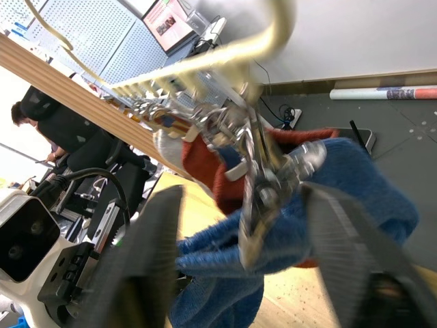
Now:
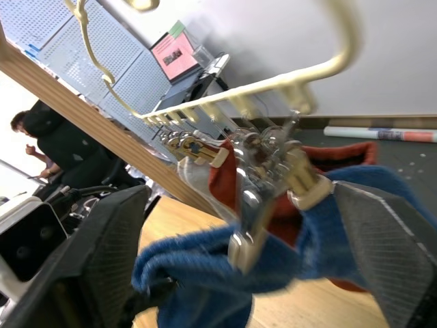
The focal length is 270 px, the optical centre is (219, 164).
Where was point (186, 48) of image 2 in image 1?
[179, 14]
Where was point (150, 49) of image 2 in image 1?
[142, 19]
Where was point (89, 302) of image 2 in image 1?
on the gripper
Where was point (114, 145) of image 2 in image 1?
[107, 124]
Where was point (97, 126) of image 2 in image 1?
[87, 105]
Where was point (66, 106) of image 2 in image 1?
[51, 86]
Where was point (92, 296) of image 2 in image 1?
on the gripper
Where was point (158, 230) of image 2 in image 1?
hidden
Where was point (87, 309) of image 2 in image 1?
on the gripper
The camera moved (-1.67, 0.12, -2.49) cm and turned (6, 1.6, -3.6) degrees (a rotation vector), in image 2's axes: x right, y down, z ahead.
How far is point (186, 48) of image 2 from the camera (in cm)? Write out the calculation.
In image 1: (179, 14)
Lens distortion: small
With the camera's turn undone = (179, 14) rotated by (-6, -1.6, 3.6) degrees = (182, 46)
Disparity in x = 182 - 186 = -4 px, too small to triangulate
Estimated depth: about 140.1 cm
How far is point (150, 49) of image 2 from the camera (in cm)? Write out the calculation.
In image 1: (142, 19)
Lens distortion: small
With the camera's turn undone = (142, 19) rotated by (-6, -1.6, 3.6) degrees = (146, 48)
Disparity in x = 146 - 150 = -4 px, too small to triangulate
Estimated depth: about 158.7 cm
